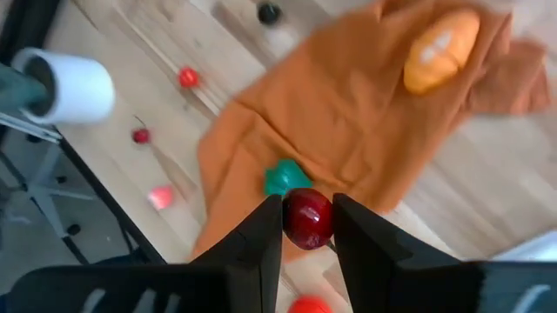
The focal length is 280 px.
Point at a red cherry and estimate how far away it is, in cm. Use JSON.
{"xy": [306, 205], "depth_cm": 9.9}
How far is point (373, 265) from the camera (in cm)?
6.8
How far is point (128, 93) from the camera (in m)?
0.405
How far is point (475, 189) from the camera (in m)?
0.272
